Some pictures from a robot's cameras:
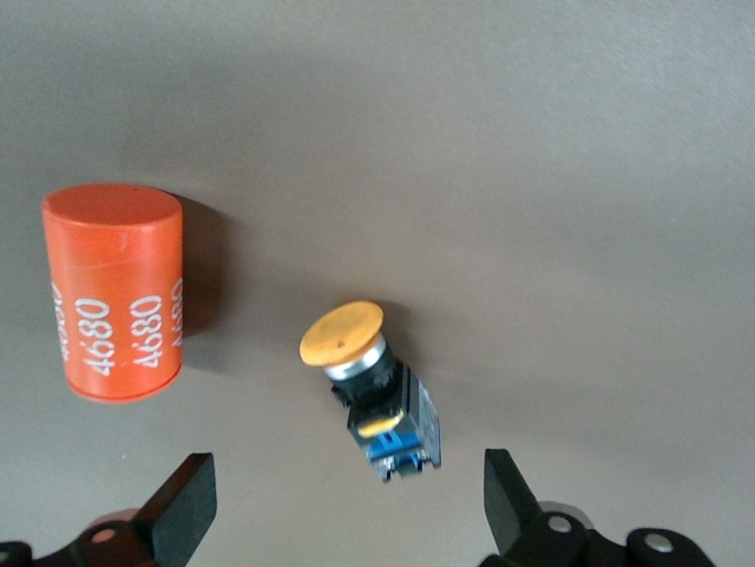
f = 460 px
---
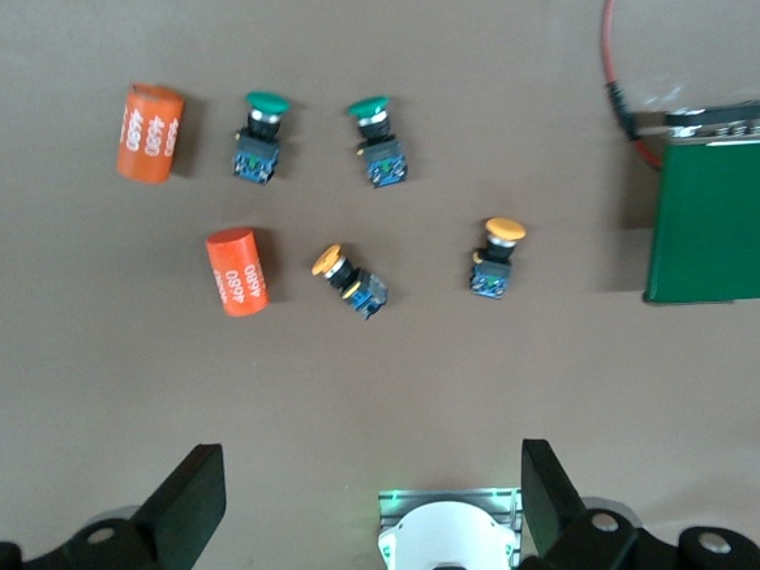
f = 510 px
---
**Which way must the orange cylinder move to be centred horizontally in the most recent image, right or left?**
right

